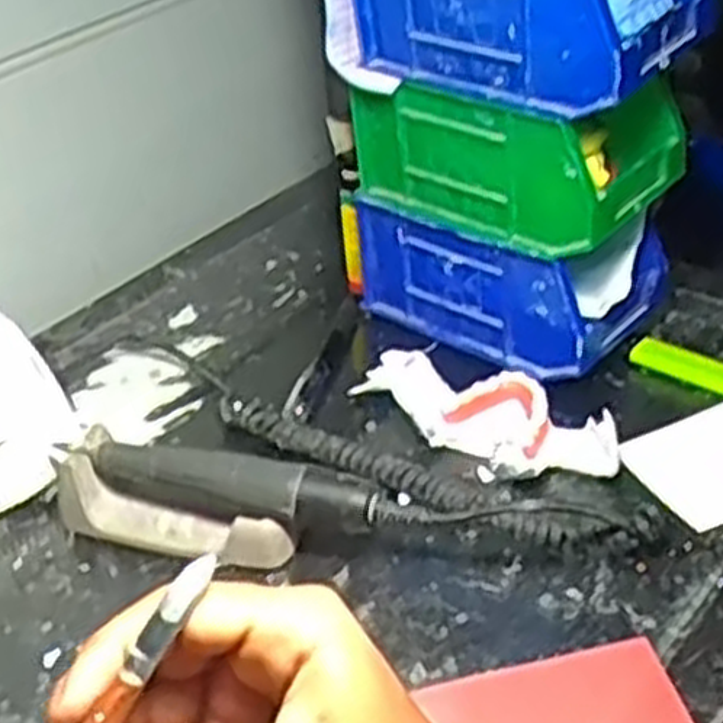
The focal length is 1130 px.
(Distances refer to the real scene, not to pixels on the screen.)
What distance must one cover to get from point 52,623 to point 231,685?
20.5cm

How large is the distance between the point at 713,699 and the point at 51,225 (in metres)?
0.593

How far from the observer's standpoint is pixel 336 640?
357 mm

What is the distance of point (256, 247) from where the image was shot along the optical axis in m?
0.815

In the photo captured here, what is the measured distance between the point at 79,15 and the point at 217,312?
25.5 centimetres

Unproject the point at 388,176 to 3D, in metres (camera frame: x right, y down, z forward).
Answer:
(0.016, -0.110, 0.669)

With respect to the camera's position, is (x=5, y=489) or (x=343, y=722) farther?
(x=5, y=489)

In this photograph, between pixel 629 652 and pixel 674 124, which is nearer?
pixel 629 652

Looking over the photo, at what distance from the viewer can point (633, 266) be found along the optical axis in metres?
0.647

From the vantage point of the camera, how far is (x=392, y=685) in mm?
362

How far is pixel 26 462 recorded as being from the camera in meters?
0.593

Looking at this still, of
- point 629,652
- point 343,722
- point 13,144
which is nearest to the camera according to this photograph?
point 343,722

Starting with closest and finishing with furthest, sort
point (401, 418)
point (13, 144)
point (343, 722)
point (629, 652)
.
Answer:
1. point (343, 722)
2. point (629, 652)
3. point (401, 418)
4. point (13, 144)

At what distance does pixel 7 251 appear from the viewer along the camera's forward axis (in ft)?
2.774

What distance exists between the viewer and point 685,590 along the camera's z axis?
20.93 inches

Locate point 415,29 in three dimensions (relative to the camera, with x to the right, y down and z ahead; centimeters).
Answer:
(2.9, -17.6, 59.9)

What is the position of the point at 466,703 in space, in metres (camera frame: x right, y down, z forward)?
(0.045, 0.145, 0.479)

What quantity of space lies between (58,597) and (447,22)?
35.0 centimetres

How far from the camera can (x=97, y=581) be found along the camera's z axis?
0.558 m

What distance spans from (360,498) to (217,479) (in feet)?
0.236

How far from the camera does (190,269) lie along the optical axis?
792 millimetres

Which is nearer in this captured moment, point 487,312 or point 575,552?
point 575,552

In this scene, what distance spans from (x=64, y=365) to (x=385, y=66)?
251 millimetres
